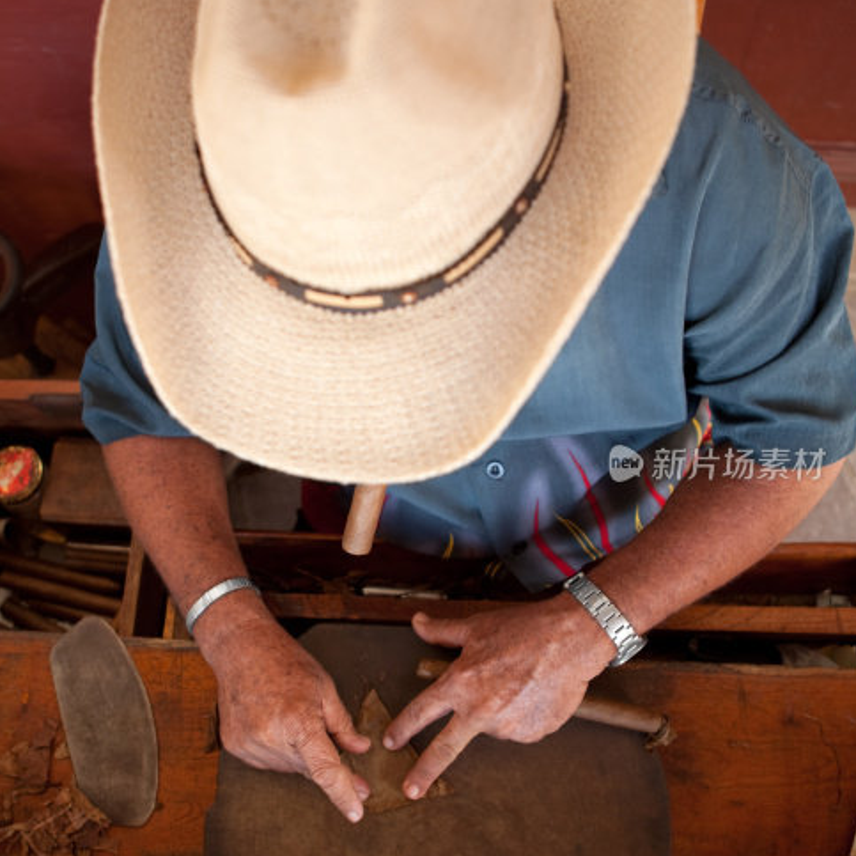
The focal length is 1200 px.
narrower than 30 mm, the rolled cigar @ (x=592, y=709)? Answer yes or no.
Yes.

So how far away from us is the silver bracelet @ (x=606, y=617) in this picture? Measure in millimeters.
796 mm.

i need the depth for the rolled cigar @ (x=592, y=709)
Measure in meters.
0.792 m.

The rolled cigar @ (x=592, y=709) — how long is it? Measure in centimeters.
17.5 cm.

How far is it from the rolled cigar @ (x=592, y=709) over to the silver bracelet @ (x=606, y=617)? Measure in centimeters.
6.2 cm.

